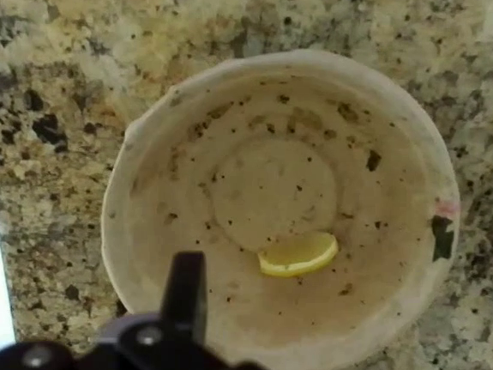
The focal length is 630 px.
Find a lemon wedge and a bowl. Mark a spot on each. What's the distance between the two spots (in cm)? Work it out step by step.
Lemon wedge: pixel (304, 252), depth: about 41.6 cm
Bowl: pixel (285, 148), depth: about 40.0 cm
Gap in the image plane: about 6.9 cm
Depth gap = 41.6 - 40.0 = 1.6 cm
Total distance = sqrt(gap in the image plane^2 + depth gap^2) = sqrt(6.9^2 + 1.6^2) = 7.1 cm
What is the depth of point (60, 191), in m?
0.41
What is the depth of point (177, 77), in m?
0.38
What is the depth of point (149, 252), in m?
0.39
